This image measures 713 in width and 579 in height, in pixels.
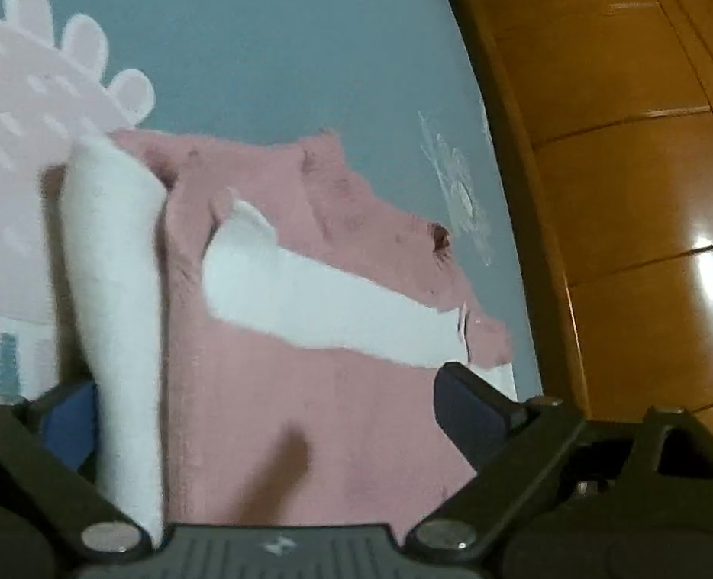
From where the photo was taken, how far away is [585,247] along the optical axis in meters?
0.94

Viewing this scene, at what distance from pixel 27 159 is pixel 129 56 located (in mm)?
57

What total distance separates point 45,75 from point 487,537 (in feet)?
0.44

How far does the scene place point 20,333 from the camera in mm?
101

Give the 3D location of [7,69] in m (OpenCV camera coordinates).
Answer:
(-0.079, -0.050, 0.106)

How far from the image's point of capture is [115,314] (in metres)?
0.11

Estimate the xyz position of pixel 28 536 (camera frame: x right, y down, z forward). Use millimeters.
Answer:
(-40, 33, 59)

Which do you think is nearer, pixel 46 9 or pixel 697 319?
pixel 46 9

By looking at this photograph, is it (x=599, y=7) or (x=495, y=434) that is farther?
(x=599, y=7)

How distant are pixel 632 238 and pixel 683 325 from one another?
178mm

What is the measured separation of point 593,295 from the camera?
3.016 ft

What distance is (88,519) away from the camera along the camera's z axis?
6.6cm

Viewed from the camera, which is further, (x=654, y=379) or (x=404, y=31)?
(x=654, y=379)

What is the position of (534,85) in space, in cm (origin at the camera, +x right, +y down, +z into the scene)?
(34.9, -37.8, 100.2)

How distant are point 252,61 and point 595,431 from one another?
19.4 cm

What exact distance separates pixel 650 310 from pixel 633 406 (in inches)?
6.42

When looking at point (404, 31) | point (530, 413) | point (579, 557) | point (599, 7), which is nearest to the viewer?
point (579, 557)

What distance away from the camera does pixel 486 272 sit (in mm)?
610

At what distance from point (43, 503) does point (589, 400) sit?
961 mm

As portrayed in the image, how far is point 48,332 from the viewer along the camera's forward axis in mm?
108

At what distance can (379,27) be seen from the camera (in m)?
0.45

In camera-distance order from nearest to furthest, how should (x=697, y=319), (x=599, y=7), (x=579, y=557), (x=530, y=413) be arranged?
(x=579, y=557), (x=530, y=413), (x=697, y=319), (x=599, y=7)

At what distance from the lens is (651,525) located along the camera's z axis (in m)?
0.07
